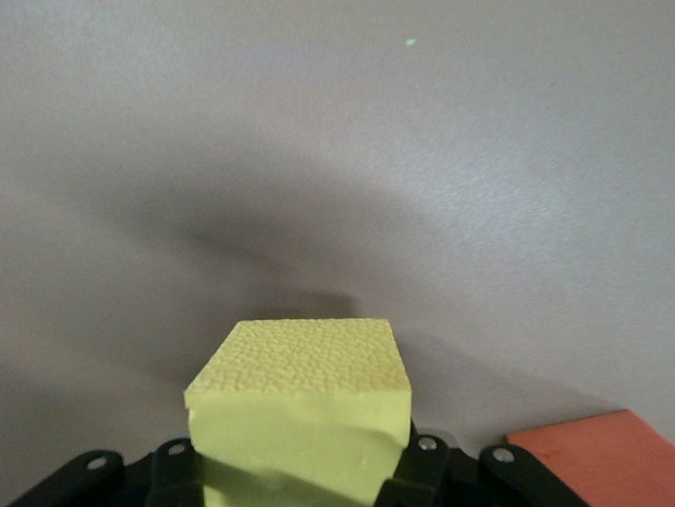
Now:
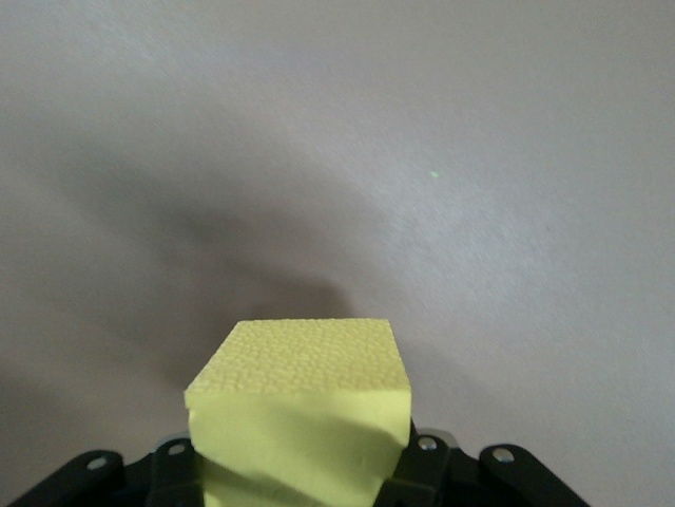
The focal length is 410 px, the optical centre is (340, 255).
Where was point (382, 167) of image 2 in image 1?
[349, 42]
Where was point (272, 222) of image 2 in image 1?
[238, 124]
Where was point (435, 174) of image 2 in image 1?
[410, 40]
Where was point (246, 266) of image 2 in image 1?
[217, 178]
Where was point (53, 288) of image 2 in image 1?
[26, 232]
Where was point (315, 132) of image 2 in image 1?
[271, 15]
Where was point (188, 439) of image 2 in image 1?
on the gripper
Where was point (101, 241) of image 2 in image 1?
[66, 173]
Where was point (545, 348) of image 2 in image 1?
[568, 225]
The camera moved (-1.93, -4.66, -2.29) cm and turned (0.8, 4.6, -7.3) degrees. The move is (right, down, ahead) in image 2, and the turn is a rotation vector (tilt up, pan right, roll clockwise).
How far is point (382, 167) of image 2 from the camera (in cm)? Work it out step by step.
In image 1: (349, 42)
Lens distortion: small
With the camera's turn undone = (349, 42) rotated by (-0.8, -4.6, 7.3) degrees = (343, 50)
Parallax in y = 50 − 167 = -117 px
Pixels from centre = 50 − 255 = -205 px
Depth = (focal length × move down − pixels from centre × move ahead) / parallax = (410 × (-4.66) − (-205) × (-2.29)) / (-117) = (-1910.6 − 469.45) / (-117) = -2380.05 / (-117) = 20.3 cm
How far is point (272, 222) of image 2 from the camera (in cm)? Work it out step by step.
In image 1: (238, 124)
Lens distortion: small
With the camera's turn undone = (238, 124) rotated by (-0.8, -4.6, 7.3) degrees = (221, 113)
Parallax in y = 113 − 222 = -109 px
Pixels from centre = 113 − 255 = -142 px
Depth = (focal length × move down − pixels from centre × move ahead) / parallax = (410 × (-4.66) − (-142) × (-2.29)) / (-109) = (-1910.6 − 325.18) / (-109) = -2235.78 / (-109) = 20.5 cm
